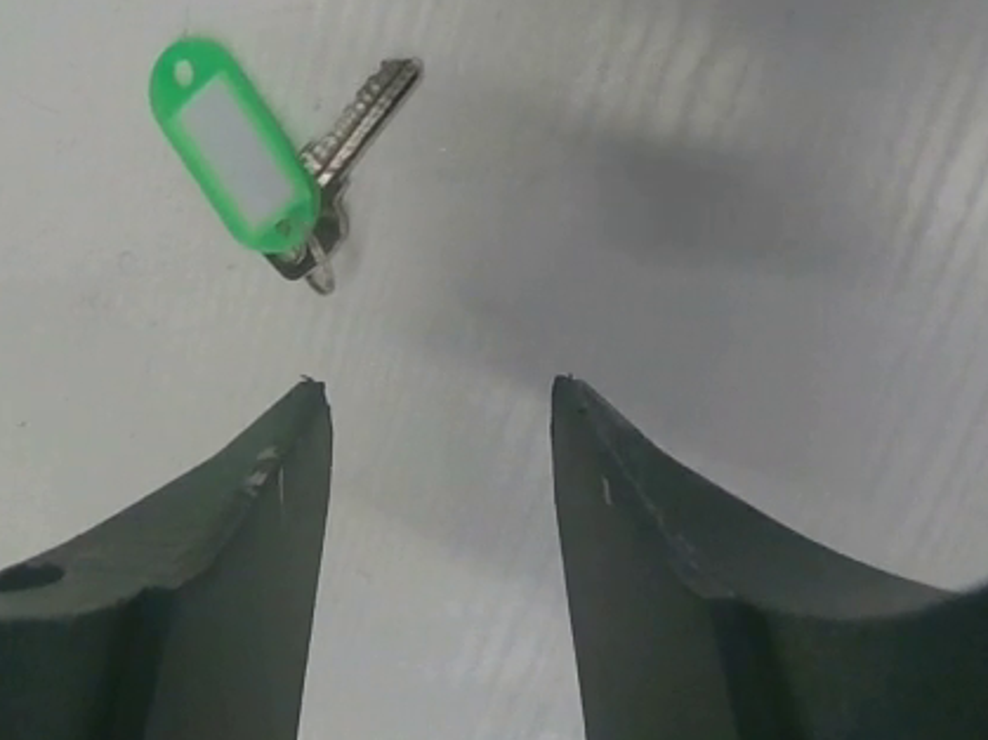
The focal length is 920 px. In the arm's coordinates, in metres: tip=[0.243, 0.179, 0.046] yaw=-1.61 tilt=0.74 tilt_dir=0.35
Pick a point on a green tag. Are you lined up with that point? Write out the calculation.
Green tag: at (218, 123)
Where the gripper would land if lowered straight down: (502, 342)
Error right in the image: about -0.061 m
Error up in the image: about 0.043 m
Image right, in the arm's axes = (cos(yaw), sin(yaw)) = (cos(-1.61), sin(-1.61)) = (-0.039, -0.999)
Image up, in the arm's axes = (-sin(yaw), cos(yaw)) = (0.999, -0.039)
Move = error right * image right + error up * image up = -0.061 * (-0.039, -0.999) + 0.043 * (0.999, -0.039) = (0.045, 0.059) m
Goal = tip + move = (0.243, 0.179) + (0.045, 0.059) = (0.288, 0.238) m
Length of the move = sqrt(0.045^2 + 0.059^2) = 0.074 m
Lined up (within 0.02 m)? 0.074 >= 0.02, so no
